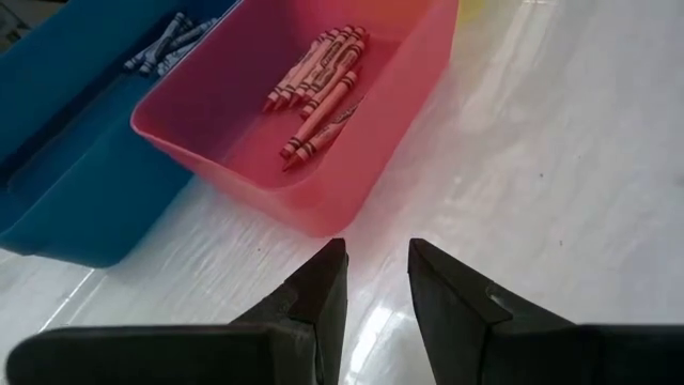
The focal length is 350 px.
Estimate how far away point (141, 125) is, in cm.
18.4
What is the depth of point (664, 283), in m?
0.149
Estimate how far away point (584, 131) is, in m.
0.195
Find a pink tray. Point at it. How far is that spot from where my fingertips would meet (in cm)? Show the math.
Where the fingertips would meet: at (377, 257), depth ≈ 11.0 cm
Pink tray: at (198, 117), depth ≈ 21.9 cm
Forward = object depth − fingertip depth = 21.9 − 11.0 = 10.9 cm
Right of the fingertips ≈ -10.3 cm
Down from the fingertips ≈ -7.0 cm
Distance = √(forward² + right² + down²) = √(10.9² + (-10.3)² + (-7.0)²) = 16.5 cm
